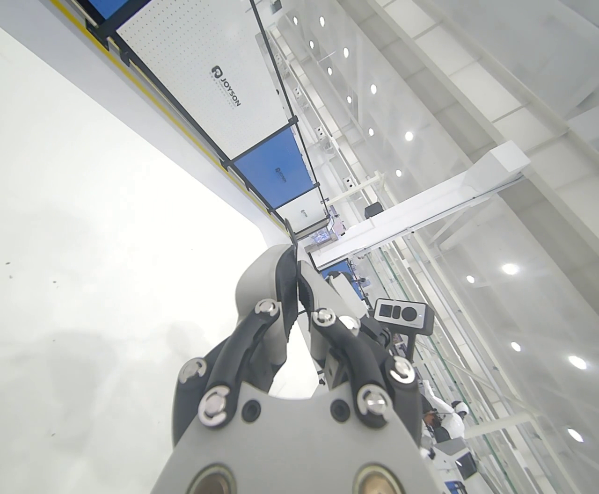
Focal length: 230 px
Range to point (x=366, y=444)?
60mm
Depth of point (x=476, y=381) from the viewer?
5438mm
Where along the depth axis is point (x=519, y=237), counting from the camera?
4635mm
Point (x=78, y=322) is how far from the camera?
194mm
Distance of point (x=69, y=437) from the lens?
151mm
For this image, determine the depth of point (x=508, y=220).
4854mm
